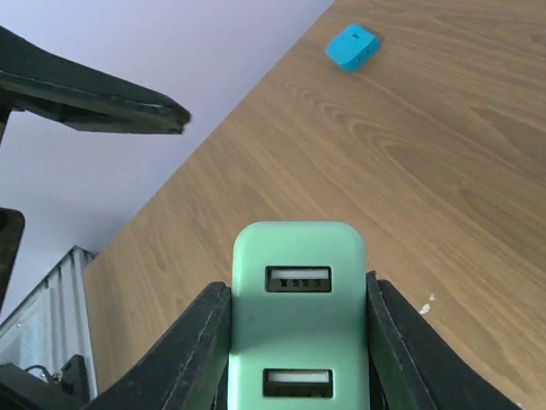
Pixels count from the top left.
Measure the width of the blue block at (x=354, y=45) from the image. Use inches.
2.3 inches

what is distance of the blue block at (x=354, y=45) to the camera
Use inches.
21.5 inches

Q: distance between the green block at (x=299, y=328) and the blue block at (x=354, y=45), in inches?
19.7 inches

